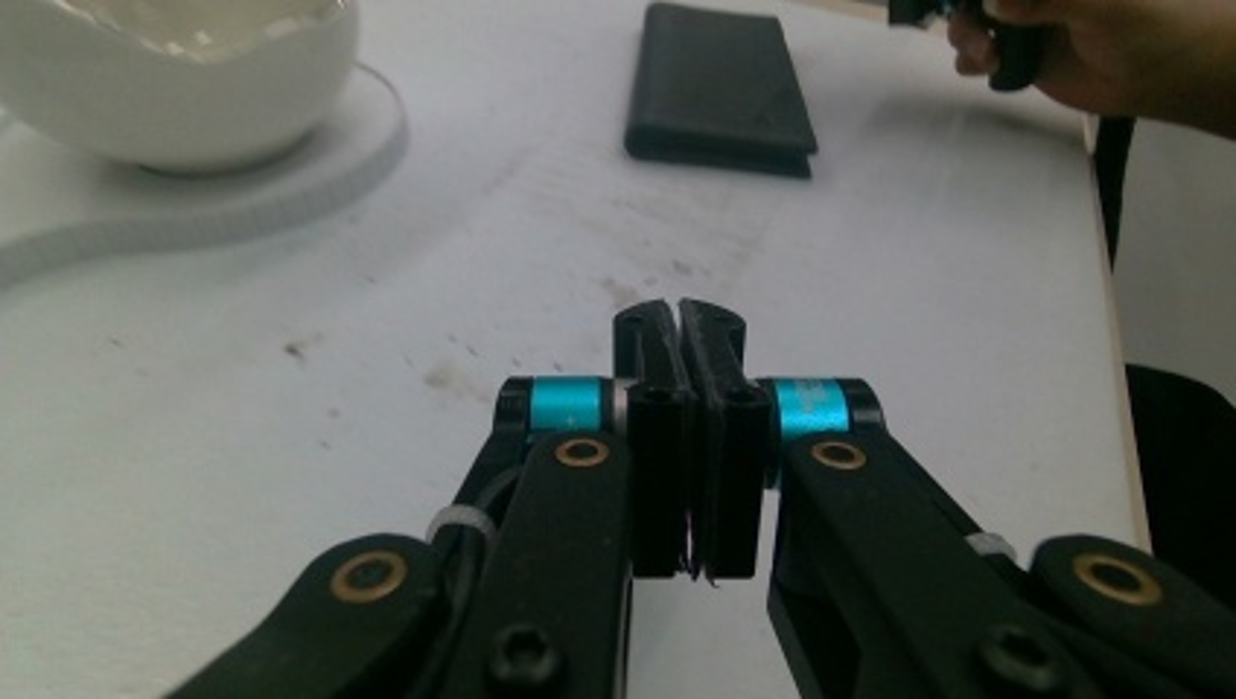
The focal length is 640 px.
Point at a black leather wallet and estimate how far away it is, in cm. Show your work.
Location: (718, 109)
Edge pixels: (637, 79), (799, 97)
Size in pixels = sqrt((799 - 637)**2 + (97 - 79)**2) = 163 px
Actual size ~ 8.8 cm
Depth = focal length * actual size / size in pixels = 640 * 8.8 / 163 = 34.6 cm
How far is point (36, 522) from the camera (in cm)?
16.2
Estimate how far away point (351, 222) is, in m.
0.262
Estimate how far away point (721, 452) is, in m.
0.083
